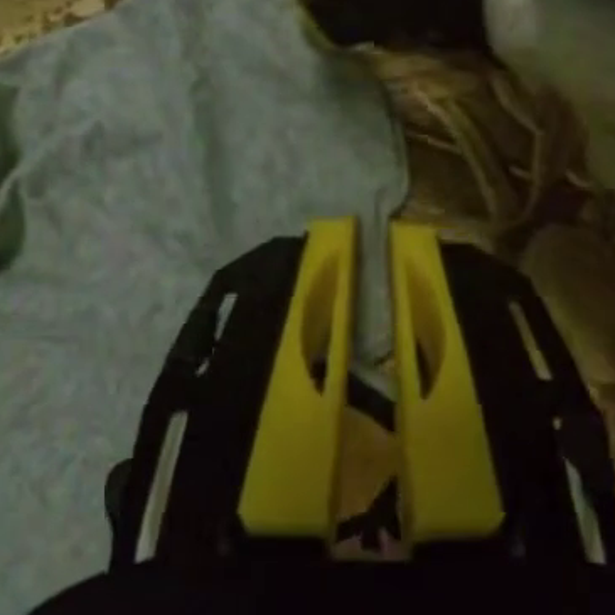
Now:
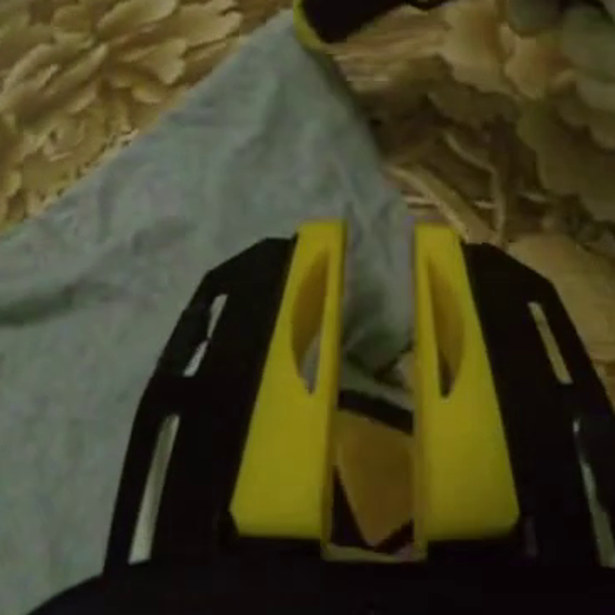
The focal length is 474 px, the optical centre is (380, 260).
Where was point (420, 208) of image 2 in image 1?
[448, 158]
